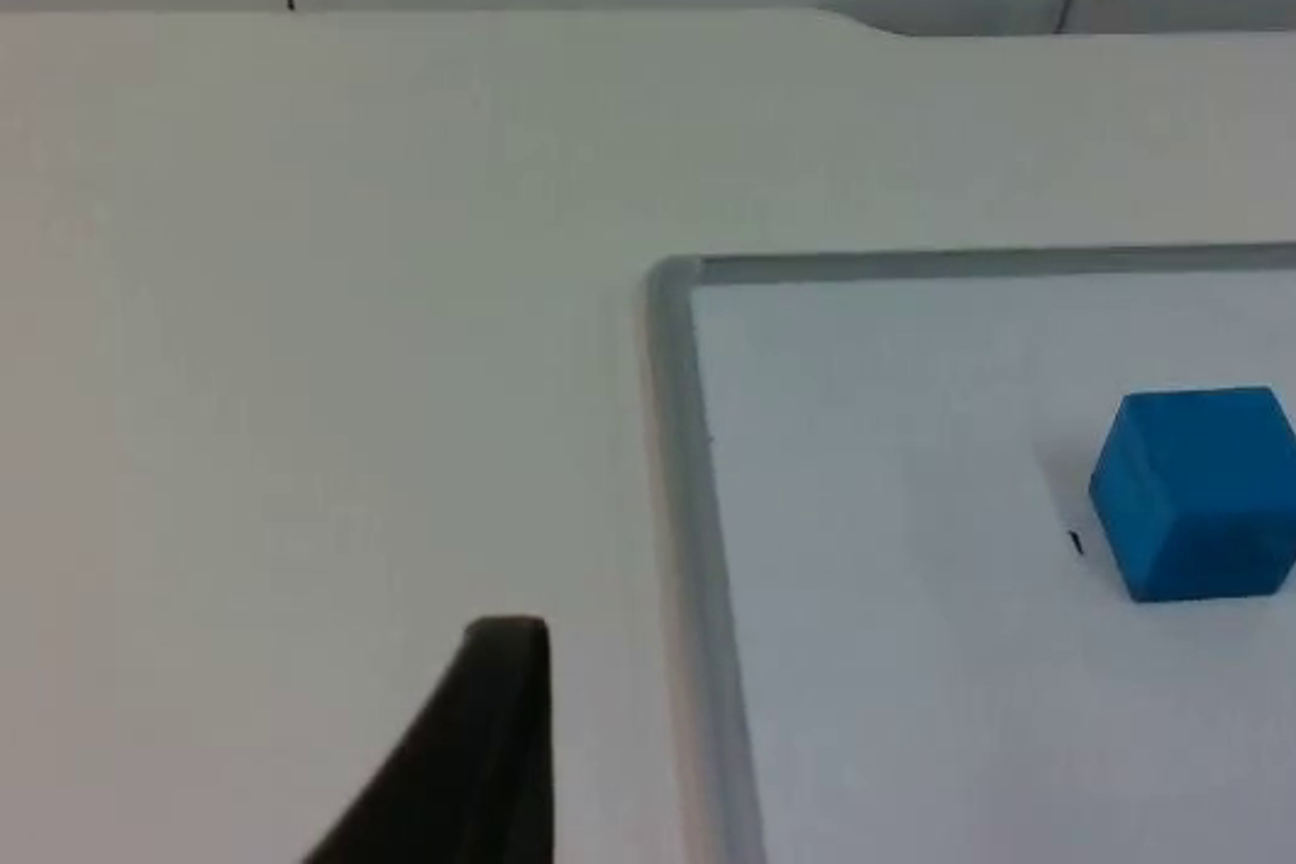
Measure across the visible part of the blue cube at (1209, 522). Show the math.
Actual span ≈ 6.8 cm
Opposite edges: (1202, 388), (1213, 598)
Apparent span = √((1213 - 1202)² + (598 - 388)²) = 210 px
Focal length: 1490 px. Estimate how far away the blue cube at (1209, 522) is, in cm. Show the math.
Depth = focal length · actual span / apparent span = 1490 · 6.8 / 210 = 48.2 cm
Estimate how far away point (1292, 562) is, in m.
0.486
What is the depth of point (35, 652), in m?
0.466
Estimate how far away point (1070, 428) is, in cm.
55.1
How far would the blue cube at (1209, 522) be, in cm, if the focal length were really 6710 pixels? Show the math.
Depth = focal length · actual span / apparent span = 6710 · 6.8 / 210 = 217.3 cm
